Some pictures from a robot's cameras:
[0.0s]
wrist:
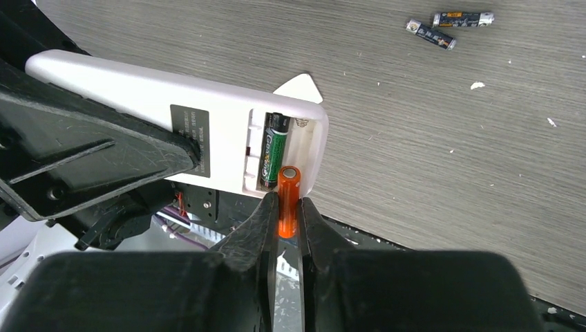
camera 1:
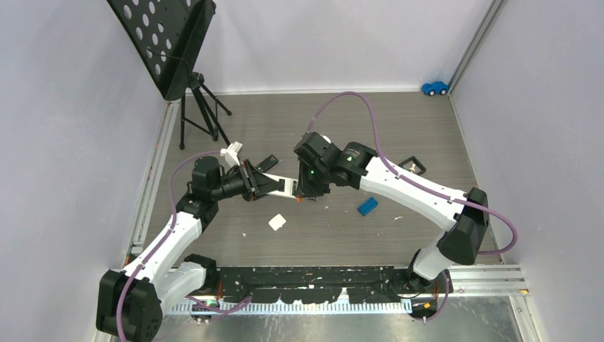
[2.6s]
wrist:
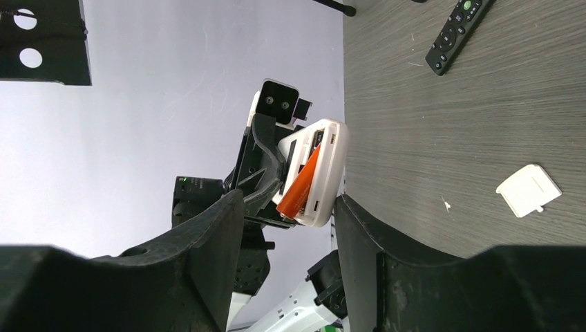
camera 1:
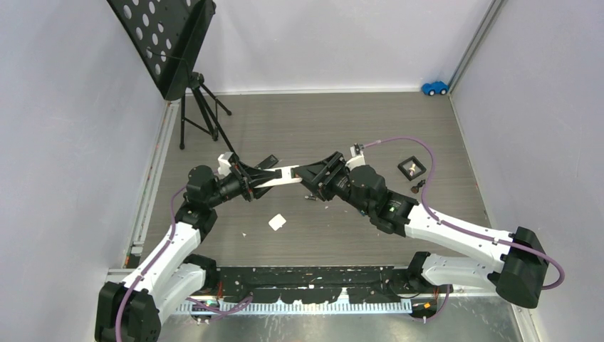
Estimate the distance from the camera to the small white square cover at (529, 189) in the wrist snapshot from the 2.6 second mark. 11.1 inches.
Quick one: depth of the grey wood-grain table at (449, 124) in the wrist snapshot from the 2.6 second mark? 14.9 inches.
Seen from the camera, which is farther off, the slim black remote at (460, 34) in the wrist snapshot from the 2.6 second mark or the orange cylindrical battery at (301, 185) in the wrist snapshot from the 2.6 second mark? The slim black remote.
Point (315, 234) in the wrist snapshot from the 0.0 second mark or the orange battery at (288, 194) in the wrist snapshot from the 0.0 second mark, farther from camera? The orange battery at (288, 194) in the wrist snapshot from the 0.0 second mark.
